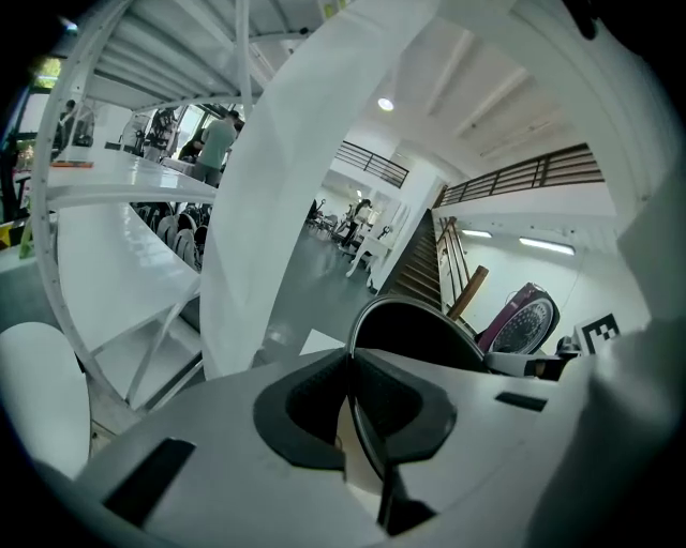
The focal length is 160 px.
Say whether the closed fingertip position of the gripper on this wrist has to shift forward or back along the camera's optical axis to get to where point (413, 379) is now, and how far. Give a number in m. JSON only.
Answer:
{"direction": "back", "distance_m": 0.046}

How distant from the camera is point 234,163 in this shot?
34.1cm

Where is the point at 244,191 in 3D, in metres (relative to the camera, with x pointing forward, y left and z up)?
(0.366, 0.274, 0.218)

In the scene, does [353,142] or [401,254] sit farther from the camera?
[353,142]

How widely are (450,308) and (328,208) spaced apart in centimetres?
494.7

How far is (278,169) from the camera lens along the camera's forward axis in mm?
349

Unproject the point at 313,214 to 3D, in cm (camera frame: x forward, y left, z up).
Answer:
(517.6, 111.7, 191.9)

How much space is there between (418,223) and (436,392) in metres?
2.474

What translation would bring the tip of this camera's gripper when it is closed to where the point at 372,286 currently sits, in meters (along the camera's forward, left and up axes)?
(2.498, -0.409, -0.185)

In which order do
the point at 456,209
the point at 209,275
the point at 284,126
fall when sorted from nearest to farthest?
the point at 284,126 → the point at 209,275 → the point at 456,209

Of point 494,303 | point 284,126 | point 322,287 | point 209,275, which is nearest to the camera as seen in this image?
point 284,126

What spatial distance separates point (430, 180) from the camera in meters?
2.145

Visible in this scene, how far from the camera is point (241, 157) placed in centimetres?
33.7

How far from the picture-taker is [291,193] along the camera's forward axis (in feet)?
1.401

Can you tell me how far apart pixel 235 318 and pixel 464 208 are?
15.863ft

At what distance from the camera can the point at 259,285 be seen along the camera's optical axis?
0.523 meters

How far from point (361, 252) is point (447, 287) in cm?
197.6

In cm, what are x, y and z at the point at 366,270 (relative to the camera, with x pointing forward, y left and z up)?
(343.4, -40.9, 3.2)

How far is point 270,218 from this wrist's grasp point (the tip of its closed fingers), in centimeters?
40.8

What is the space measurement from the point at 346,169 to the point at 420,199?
400.5cm

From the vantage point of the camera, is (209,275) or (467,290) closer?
(209,275)

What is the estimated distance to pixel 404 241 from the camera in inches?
90.28

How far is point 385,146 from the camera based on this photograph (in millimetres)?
4824

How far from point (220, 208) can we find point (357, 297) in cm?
205.9

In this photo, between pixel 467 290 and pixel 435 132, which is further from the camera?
pixel 435 132

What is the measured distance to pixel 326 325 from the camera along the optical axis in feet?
5.045

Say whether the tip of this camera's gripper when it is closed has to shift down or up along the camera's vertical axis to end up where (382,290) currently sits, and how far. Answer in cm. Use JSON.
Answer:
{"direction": "down", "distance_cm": 24.1}
